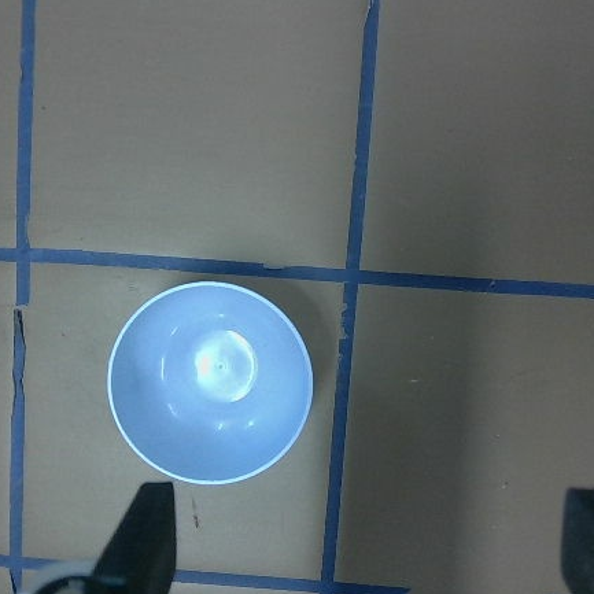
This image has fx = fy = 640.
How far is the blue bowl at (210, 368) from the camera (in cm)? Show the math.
True size ~ 13.6 cm
Edge pixels: (107, 382), (312, 382)
Size in the image = 312 - 107 = 205 px
Depth = focal length * true size / size in the image = 640 * 13.6 / 205 = 42.5 cm
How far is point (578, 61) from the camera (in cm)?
44.3
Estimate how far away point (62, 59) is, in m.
0.45
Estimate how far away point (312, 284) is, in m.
0.47
